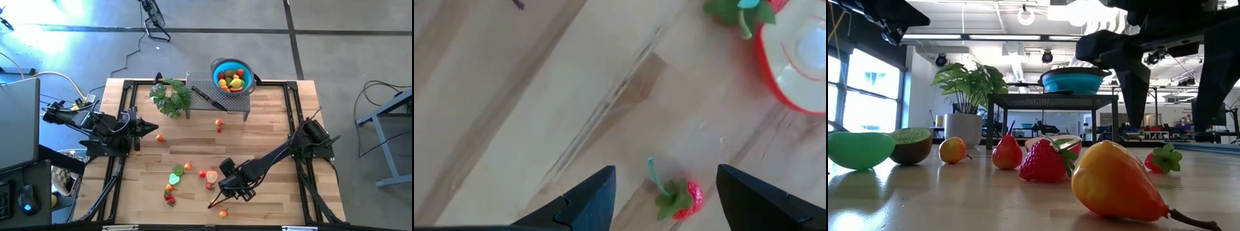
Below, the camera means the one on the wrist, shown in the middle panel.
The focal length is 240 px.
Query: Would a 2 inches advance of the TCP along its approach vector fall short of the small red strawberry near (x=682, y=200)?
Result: No.
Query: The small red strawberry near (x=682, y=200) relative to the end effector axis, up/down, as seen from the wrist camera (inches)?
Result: 1 inch down.
